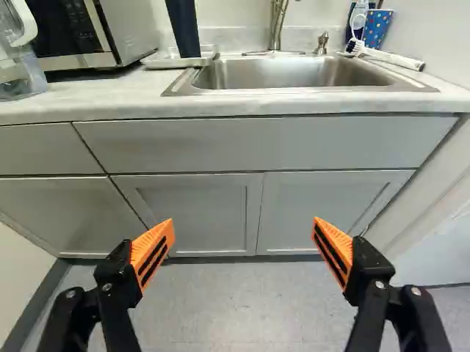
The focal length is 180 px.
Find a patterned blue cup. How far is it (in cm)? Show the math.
Pixel: (377, 28)
Endpoints: (365, 24), (388, 30)
Size in pixels = sqrt((388 - 365)**2 + (30 - 24)**2) = 24 px
Real size ~ 9.0 cm
Distance from the camera = focal length * real size / size in pixels = 180 * 9.0 / 24 = 67.5 cm
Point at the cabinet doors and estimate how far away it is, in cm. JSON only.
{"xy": [195, 213], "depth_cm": 65.3}
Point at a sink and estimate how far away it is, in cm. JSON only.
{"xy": [294, 73], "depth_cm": 72.7}
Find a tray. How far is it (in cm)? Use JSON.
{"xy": [179, 61], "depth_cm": 55.5}
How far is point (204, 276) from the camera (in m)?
0.90
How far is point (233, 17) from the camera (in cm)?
72.7
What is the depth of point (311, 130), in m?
0.41
